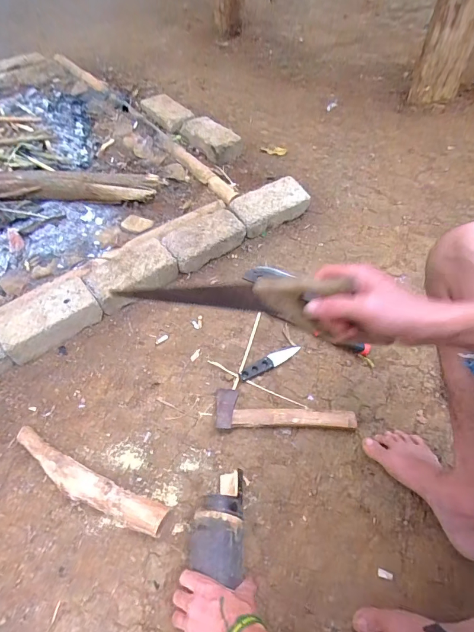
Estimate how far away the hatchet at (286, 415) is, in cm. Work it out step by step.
Opposite edges: (215, 413), (355, 414)
Physical span ≈ 27.4 cm
Span in pixels = √((355 - 215)² + (414 - 413)²) = 140 px
Focal length ≈ 370 px
Depth = focal length · physical span / span in pixels = 370 · 27.4 / 140 = 72.4 cm
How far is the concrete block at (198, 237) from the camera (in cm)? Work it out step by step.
Opposite edges: (173, 257), (238, 219)
Physical span ≈ 19.8 cm
Span in pixels = √((238 - 173)² + (257 - 219)²) = 75 px
Depth = focal length · physical span / span in pixels = 370 · 19.8 / 75 = 97.7 cm
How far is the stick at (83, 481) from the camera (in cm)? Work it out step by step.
Opposite edges: (16, 440), (161, 524)
Physical span ≈ 29.4 cm
Span in pixels = √((161 - 16)² + (524 - 440)²) = 168 px
Depth = focal length · physical span / span in pixels = 370 · 29.4 / 168 = 64.8 cm
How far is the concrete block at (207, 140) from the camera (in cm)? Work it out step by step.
Opposite edges: (186, 121), (236, 157)
Physical span ≈ 20.1 cm
Span in pixels = √((236 - 186)² + (157 - 121)²) = 62 px
Depth = focal length · physical span / span in pixels = 370 · 20.1 / 62 = 120.0 cm
